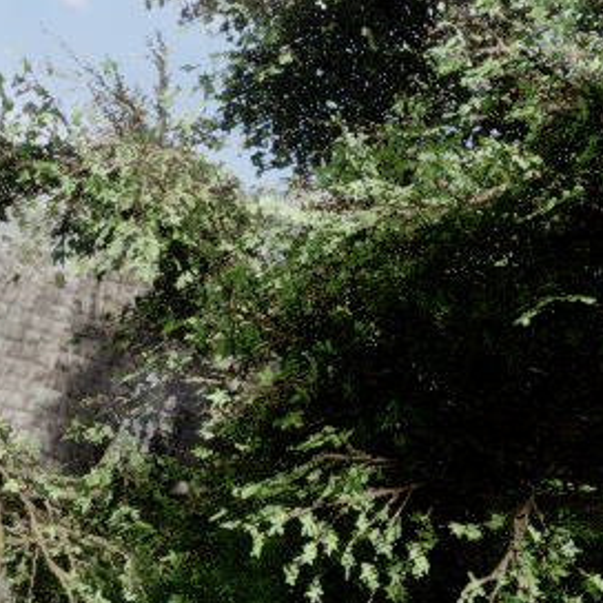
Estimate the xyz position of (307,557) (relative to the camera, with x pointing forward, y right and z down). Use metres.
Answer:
(2.27, -0.01, 0.78)

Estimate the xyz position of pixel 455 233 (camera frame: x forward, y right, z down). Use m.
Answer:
(2.09, 0.40, -0.19)

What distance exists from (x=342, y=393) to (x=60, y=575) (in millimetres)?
1685

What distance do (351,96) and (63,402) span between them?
10.5 meters

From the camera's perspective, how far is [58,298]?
67.3 ft

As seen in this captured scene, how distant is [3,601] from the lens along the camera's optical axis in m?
2.50

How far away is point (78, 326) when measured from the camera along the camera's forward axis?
1439cm

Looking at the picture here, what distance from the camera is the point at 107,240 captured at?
6.14 m

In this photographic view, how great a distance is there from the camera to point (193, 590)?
3.52 meters

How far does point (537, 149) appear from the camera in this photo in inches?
203

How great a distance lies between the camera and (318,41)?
18.0 ft

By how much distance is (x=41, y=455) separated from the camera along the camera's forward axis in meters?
13.9

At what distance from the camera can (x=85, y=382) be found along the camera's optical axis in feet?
45.3

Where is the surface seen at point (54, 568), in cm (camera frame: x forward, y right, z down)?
(336, -122, 130)
